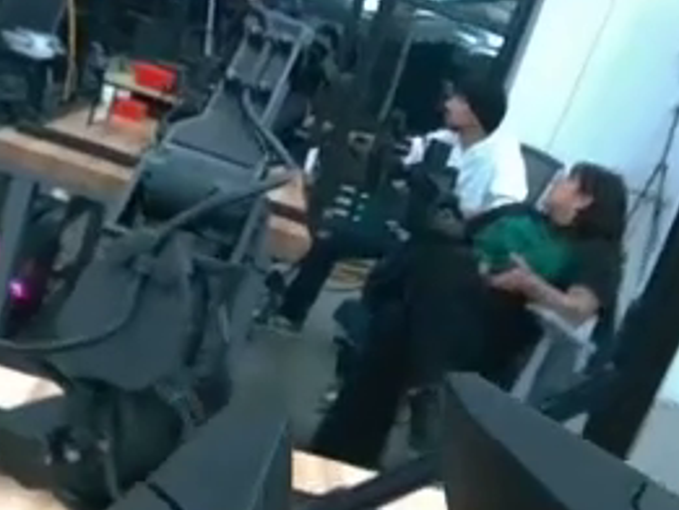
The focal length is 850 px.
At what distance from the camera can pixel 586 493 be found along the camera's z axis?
0.241ft

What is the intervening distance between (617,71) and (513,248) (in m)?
2.52

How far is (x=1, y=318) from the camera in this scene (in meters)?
2.27

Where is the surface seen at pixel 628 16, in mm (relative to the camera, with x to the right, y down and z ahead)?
(1527, -1263, 4561)

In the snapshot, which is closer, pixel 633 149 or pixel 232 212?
pixel 232 212

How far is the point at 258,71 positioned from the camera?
1.901 feet

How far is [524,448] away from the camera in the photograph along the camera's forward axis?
8.3cm

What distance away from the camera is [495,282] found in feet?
7.75

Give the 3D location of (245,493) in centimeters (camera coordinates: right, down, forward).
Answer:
(-0.8, 2.0, 7.1)

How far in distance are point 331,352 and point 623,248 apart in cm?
122.0

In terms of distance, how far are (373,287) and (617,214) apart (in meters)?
0.87

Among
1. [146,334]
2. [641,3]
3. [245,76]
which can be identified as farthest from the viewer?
[641,3]

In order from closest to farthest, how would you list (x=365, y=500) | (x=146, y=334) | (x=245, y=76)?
(x=146, y=334), (x=245, y=76), (x=365, y=500)

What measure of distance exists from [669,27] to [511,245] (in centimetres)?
266.9

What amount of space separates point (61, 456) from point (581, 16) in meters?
4.58

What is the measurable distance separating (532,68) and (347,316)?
2633 millimetres

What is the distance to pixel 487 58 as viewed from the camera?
4.50 m

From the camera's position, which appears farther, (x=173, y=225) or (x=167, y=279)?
(x=173, y=225)

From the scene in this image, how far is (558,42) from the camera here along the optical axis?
458.9 centimetres

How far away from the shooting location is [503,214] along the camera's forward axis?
8.726 ft

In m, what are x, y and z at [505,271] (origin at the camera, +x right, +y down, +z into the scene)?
(0.461, 0.048, 2.378)

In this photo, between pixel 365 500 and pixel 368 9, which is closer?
pixel 365 500

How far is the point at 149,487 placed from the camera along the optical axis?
0.07m
